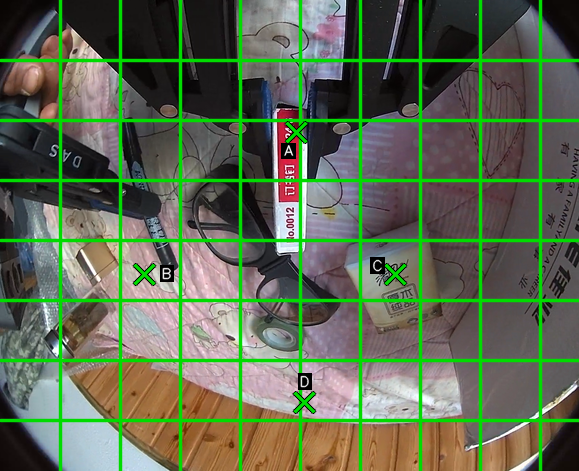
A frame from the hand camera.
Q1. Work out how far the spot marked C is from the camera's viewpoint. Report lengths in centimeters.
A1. In this image, the depth of the spot marked C is roughly 12.2 cm.

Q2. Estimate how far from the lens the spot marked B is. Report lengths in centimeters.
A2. From the lens, the spot marked B is about 23.6 cm away.

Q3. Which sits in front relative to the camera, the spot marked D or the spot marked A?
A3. For the spot marked D versus the spot marked A, closer to the camera is the spot marked A.

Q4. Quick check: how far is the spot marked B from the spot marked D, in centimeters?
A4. The real-world distance between the spot marked B and the spot marked D is approximately 30.7 cm.

